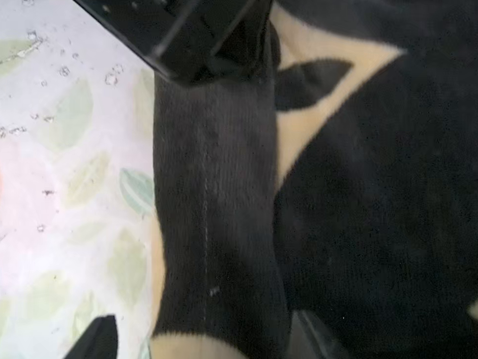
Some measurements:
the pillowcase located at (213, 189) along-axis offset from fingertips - 82 millimetres
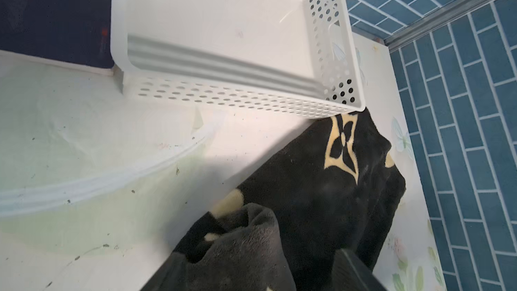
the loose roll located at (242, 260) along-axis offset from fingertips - 59 millimetres
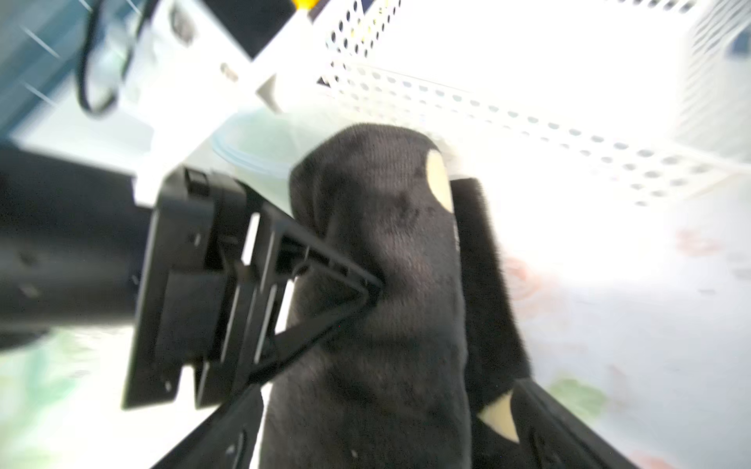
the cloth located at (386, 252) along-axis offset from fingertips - 67 millimetres
